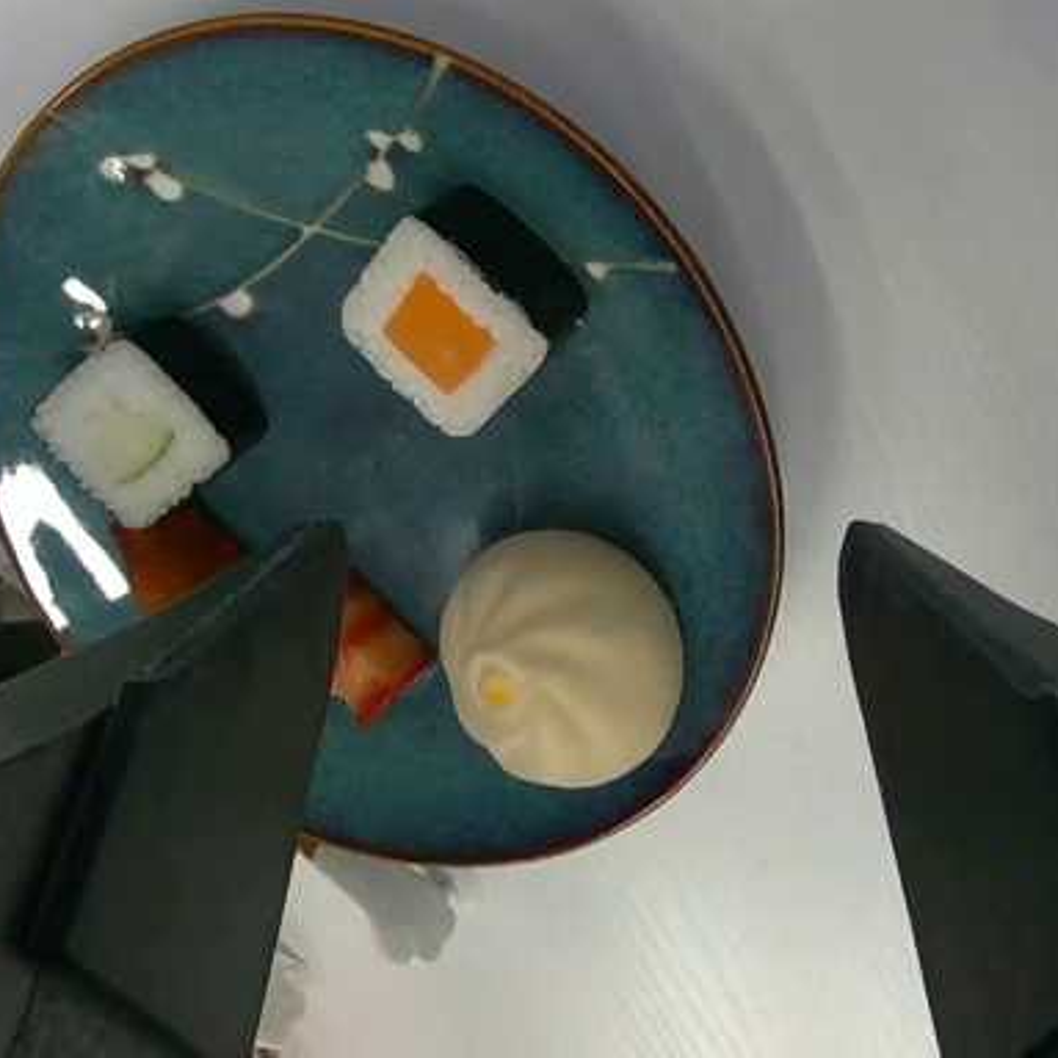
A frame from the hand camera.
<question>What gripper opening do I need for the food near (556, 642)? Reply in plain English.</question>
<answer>To grasp the food near (556, 642), the gripper must open about 2.1 inches.</answer>
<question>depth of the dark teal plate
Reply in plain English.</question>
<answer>The camera sees the dark teal plate at a depth of 9.5 inches.</answer>
